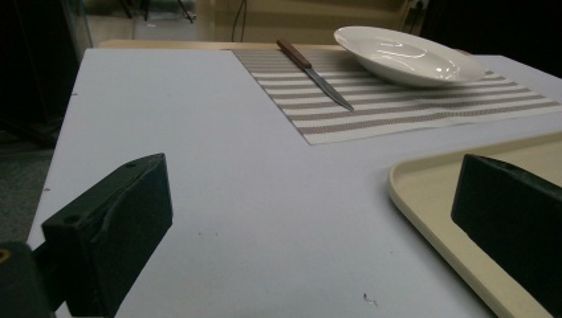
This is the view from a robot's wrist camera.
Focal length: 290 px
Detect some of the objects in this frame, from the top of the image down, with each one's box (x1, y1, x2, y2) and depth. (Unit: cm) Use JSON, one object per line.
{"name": "white plate", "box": [334, 26, 485, 87], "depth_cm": 46.9}
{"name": "knife with wooden handle", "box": [277, 38, 354, 111], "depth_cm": 43.2}
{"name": "striped placemat", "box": [233, 50, 562, 144], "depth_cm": 32.7}
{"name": "beige tray", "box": [388, 132, 562, 317], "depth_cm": 21.7}

